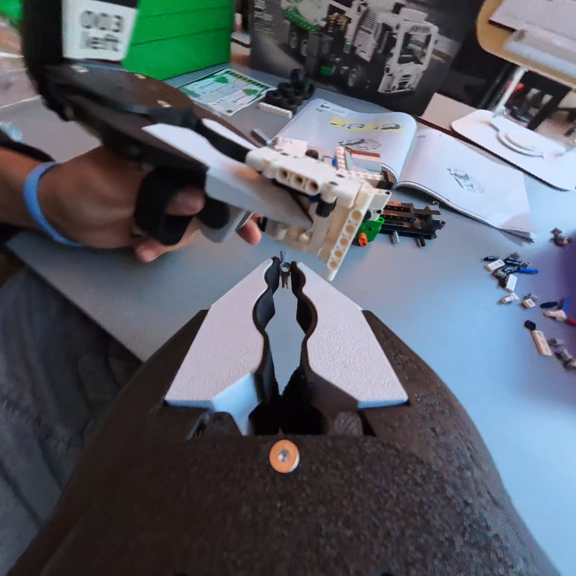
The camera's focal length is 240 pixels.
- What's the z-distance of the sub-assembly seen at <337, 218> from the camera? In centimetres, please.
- 13.6 centimetres, roughly.
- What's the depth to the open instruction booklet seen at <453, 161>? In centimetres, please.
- 37.6 centimetres from the camera.
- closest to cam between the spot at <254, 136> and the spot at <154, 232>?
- Should be the spot at <154, 232>.
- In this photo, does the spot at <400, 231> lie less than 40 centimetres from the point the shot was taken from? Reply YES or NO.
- YES
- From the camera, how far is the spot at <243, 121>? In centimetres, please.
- Maybe 37.9 centimetres.
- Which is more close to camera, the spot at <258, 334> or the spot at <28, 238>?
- I'd say the spot at <258, 334>.
